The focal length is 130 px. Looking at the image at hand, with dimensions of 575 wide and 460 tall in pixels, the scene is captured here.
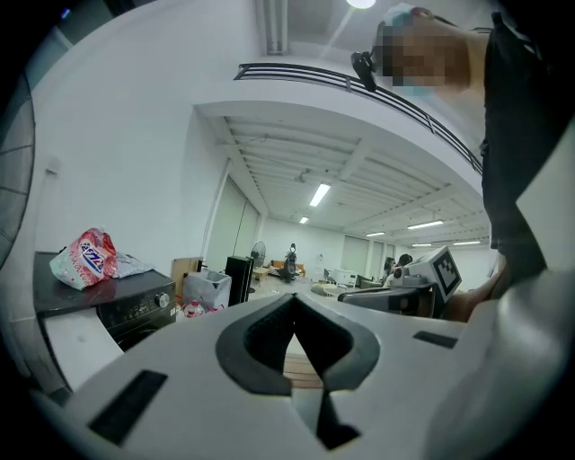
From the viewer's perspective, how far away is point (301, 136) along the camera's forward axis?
170.5cm

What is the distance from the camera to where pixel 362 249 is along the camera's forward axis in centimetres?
548.3

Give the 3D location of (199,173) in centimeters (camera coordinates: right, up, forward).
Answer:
(-120.2, 72.1, 153.6)

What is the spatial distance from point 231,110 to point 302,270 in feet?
18.099

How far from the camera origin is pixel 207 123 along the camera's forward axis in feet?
4.370

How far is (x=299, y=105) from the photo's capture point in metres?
1.028

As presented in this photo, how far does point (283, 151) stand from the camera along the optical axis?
6.961 feet

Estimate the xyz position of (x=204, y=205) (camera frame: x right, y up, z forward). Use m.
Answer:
(-1.282, 0.343, 1.834)

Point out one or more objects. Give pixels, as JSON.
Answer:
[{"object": "machine", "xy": [126, 305]}]

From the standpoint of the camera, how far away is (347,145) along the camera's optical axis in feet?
5.433

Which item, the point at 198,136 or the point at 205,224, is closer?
the point at 198,136

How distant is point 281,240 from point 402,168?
4876mm

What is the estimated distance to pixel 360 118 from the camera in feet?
3.326

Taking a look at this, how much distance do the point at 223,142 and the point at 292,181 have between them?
5.743 ft

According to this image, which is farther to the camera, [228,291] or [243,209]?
[243,209]

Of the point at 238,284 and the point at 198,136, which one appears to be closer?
the point at 198,136

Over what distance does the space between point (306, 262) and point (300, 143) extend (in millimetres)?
4681

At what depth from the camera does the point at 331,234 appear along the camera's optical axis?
18.992ft
